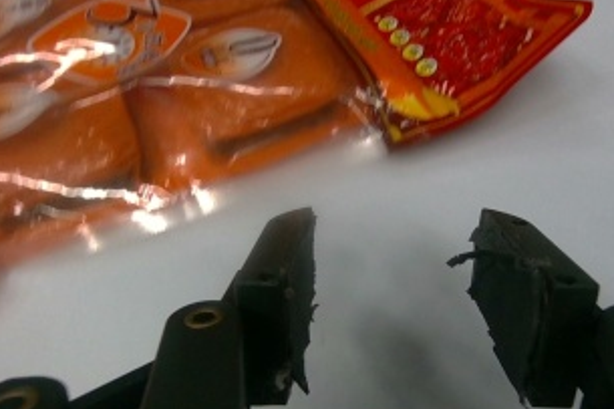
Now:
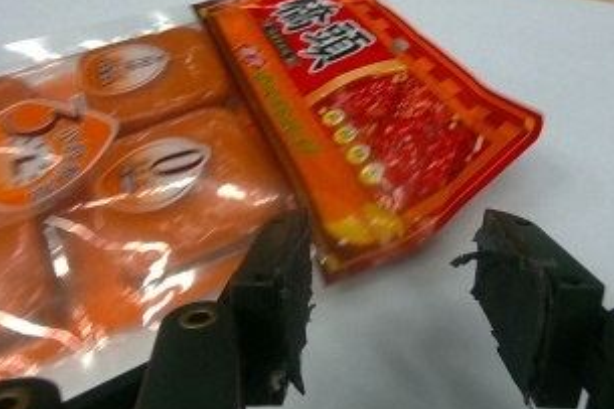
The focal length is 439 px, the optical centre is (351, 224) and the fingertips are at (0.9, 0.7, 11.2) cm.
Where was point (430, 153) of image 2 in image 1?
[481, 48]
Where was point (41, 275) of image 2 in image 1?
[131, 137]
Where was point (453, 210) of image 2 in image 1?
[504, 90]
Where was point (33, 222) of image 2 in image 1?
[122, 93]
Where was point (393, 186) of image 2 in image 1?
[447, 76]
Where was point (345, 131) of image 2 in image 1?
[399, 35]
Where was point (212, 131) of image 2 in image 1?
[281, 24]
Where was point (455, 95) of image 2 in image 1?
[504, 1]
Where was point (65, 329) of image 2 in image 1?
[154, 185]
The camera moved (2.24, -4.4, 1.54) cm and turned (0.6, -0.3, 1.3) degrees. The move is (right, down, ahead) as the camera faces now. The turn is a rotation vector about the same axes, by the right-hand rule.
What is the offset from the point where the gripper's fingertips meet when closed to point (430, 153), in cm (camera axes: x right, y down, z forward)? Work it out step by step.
Match in image 1: (481, 48)
Lens distortion: small
Corrected for the turn = (481, 48) rotated by (-0.6, 0.3, -1.3) degrees = (479, 50)
Parallax in y = 50 - 153 = -103 px
Pixels from centre = 50 - 224 = -174 px
Depth = (focal length * move down - pixels from centre * move ahead) / parallax = (439 * (-4.4) - (-174) * 1.54) / (-103) = (-1931.6 - (-267.96)) / (-103) = -1663.64 / (-103) = 16.2 cm
Right of the camera = (x - centre x) * depth / focal length = (430 - 351) * 16.2 / 439 = 2.9 cm
Down from the camera = (y - centre y) * depth / focal length = (153 - 224) * 16.2 / 439 = -2.6 cm
Offset = (right, down, depth) - fingertips = (2.9, -2.6, 16.2) - (0.9, 0.7, 11.2) = (2.0, -3.3, 5.0) cm
Would the fingertips close on that exact spot? no
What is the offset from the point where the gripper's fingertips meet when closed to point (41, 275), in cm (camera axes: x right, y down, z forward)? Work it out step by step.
Match in image 1: (131, 137)
Lens distortion: small
Corrected for the turn = (131, 137) rotated by (-0.6, 0.3, -1.3) degrees = (132, 147)
Parallax in y = 147 - 275 = -128 px
Pixels from centre = 147 - 224 = -77 px
Depth = (focal length * move down - pixels from centre * move ahead) / parallax = (439 * (-4.4) - (-77) * 1.54) / (-128) = (-1931.6 - (-118.58)) / (-128) = -1813.02 / (-128) = 14.2 cm
Right of the camera = (x - centre x) * depth / focal length = (41 - 351) * 14.2 / 439 = -10.0 cm
Down from the camera = (y - centre y) * depth / focal length = (275 - 224) * 14.2 / 439 = 1.6 cm
Offset = (right, down, depth) - fingertips = (-10.0, 1.6, 14.2) - (0.9, 0.7, 11.2) = (-10.9, 0.9, 3.0) cm
Would the fingertips close on that exact spot? no
